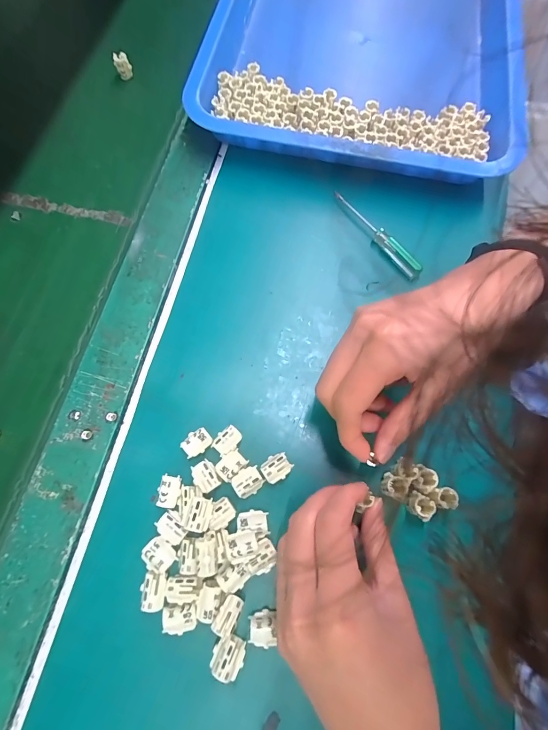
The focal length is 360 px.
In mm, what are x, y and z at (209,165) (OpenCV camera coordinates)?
(-67, -208, 373)

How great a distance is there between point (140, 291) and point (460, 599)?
1.104 ft

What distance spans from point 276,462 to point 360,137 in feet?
1.076

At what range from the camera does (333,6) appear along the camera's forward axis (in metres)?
0.539

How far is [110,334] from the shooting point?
0.310 m

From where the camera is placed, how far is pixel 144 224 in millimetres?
347

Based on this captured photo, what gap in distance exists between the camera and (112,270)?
13.33 inches

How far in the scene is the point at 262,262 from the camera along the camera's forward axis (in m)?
0.350

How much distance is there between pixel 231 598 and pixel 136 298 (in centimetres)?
25.1

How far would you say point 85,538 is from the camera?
26.0cm

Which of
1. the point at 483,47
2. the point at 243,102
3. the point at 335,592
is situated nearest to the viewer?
the point at 335,592

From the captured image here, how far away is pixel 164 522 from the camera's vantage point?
25.2 cm

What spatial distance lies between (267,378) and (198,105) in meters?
0.272

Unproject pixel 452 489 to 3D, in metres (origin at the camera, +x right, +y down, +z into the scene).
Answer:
(0.128, 0.089, 0.257)

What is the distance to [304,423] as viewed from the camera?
0.291 m

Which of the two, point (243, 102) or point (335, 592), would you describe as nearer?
point (335, 592)

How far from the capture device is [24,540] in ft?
0.837

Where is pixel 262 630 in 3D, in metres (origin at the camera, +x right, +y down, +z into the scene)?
(-0.007, 0.170, 0.229)

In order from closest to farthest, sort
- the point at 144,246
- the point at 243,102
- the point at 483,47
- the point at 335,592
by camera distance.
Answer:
1. the point at 335,592
2. the point at 144,246
3. the point at 243,102
4. the point at 483,47

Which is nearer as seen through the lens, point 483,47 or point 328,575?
point 328,575

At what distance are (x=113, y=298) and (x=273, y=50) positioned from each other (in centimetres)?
57.0

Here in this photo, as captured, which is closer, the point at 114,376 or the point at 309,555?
the point at 309,555

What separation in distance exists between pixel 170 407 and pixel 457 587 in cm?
23.9
